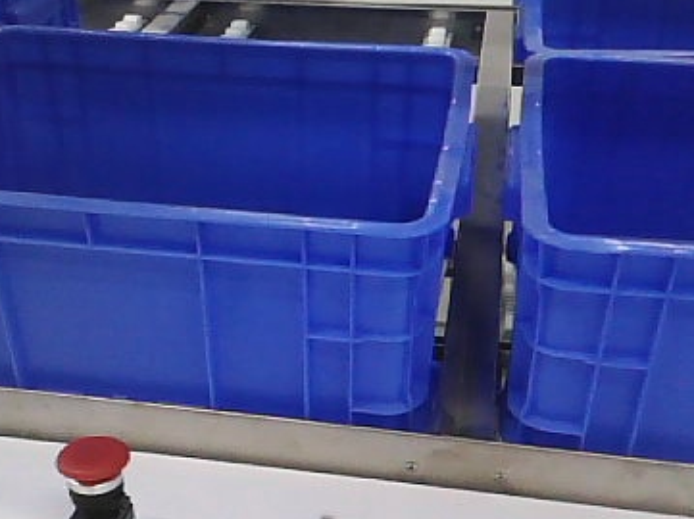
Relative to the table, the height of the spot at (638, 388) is 0.08m.
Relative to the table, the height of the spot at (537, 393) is 0.07m.
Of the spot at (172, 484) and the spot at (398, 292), the spot at (398, 292) is higher.
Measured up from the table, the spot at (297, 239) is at 0.16m.
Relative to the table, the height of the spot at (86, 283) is 0.12m.
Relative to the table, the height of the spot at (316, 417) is 0.03m.
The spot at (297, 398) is 0.05m above the table.
